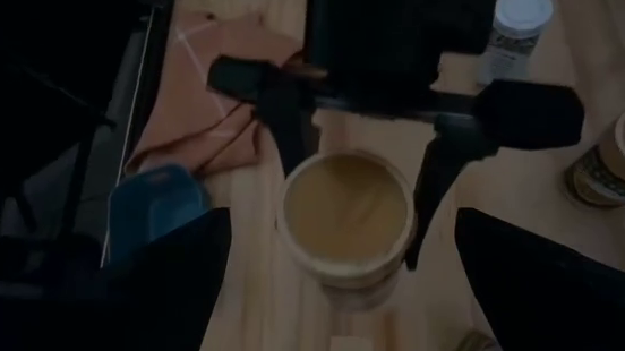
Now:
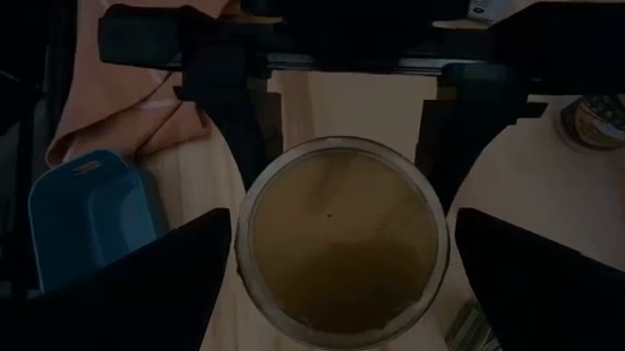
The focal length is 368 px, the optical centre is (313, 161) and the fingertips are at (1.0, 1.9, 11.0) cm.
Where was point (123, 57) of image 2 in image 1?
[224, 89]
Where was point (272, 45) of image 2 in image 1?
[318, 90]
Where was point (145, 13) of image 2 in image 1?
[244, 62]
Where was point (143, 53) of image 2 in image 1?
[236, 87]
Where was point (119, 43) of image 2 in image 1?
[223, 80]
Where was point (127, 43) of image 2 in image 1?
[228, 80]
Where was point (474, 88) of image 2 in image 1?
[454, 131]
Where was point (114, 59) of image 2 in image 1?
[218, 89]
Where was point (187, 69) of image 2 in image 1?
[259, 102]
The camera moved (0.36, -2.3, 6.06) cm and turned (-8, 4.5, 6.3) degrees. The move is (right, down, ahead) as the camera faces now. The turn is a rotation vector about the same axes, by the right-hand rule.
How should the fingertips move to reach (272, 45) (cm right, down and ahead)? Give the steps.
Same point in image 1: (318, 90)
Lens distortion: small
With the camera's turn undone = (318, 90) rotated by (8, -4.5, -6.3) degrees = (278, 36)
Disparity in y = 36 - 45 = -9 px, too small to triangulate
Depth ≈ 13.8 cm
Right of the camera = (x - centre x) × depth / focal length = (272 - 313) × 13.8 / 368 = -1.5 cm
Down from the camera = (y - centre y) × depth / focal length = (45 - 161) × 13.8 / 368 = -4.4 cm
From the fingertips = (right, down, depth) - fingertips = (-1.5, -4.4, 13.8) - (1.0, 1.9, 11.0) = (-2.5, -6.3, 2.8) cm
Between the fingers? no
